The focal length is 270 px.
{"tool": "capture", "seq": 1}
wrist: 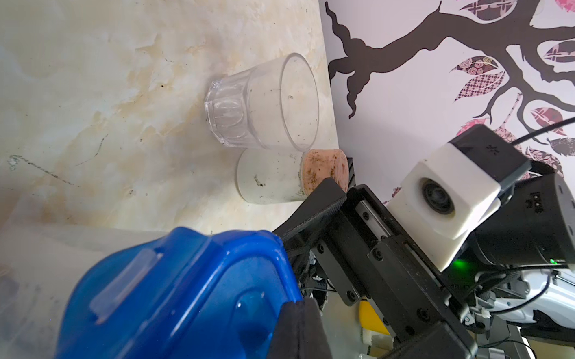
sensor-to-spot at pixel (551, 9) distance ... 45.7cm
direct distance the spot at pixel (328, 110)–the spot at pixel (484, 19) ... 33.9cm
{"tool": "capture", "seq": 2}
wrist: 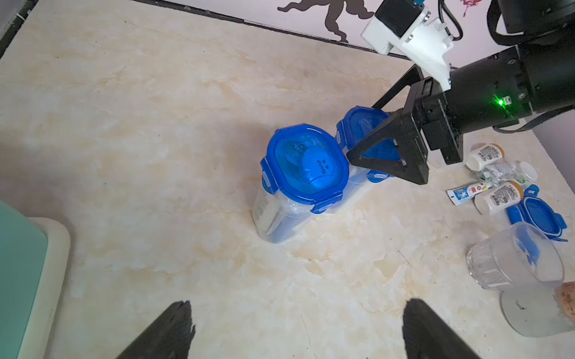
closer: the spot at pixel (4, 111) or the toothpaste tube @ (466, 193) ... The spot at pixel (4, 111)
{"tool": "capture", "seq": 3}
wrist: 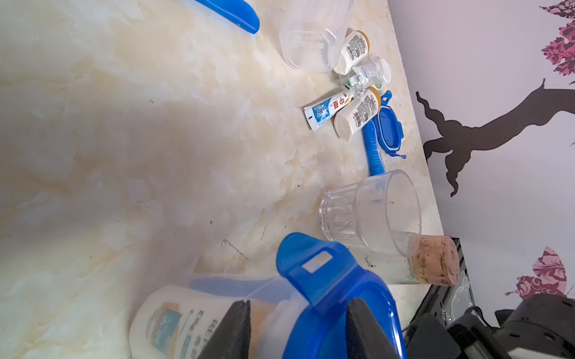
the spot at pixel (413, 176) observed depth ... 54.8cm
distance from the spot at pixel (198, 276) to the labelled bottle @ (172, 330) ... 6.7cm
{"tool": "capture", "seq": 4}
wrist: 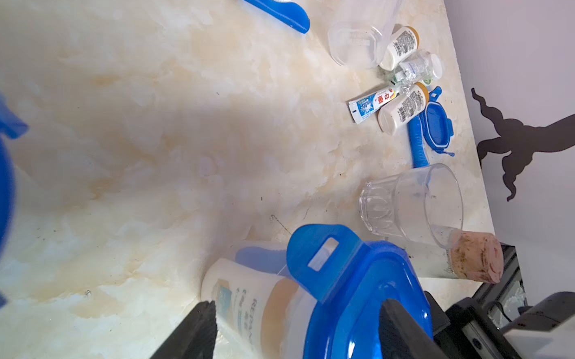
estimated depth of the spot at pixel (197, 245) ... 22.5cm
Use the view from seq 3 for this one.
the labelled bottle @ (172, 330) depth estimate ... 14.8cm
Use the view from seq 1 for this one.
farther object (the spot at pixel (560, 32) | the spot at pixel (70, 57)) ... The spot at pixel (560, 32)
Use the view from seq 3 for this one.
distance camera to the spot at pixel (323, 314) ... 9.3cm
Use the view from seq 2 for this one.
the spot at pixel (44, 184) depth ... 32.7cm
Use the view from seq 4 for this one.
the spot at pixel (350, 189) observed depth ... 33.6cm
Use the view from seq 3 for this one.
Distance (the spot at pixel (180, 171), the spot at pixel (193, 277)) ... 7.7cm
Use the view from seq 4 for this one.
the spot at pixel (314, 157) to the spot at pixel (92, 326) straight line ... 22.9cm
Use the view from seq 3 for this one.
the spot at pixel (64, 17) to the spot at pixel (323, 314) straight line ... 22.1cm
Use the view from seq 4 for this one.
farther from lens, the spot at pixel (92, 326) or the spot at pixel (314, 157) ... The spot at pixel (314, 157)
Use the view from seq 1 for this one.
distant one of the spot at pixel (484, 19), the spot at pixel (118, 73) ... The spot at pixel (484, 19)
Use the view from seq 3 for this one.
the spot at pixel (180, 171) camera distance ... 21.4cm
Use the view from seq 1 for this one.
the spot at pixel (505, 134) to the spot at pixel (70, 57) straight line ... 71.7cm
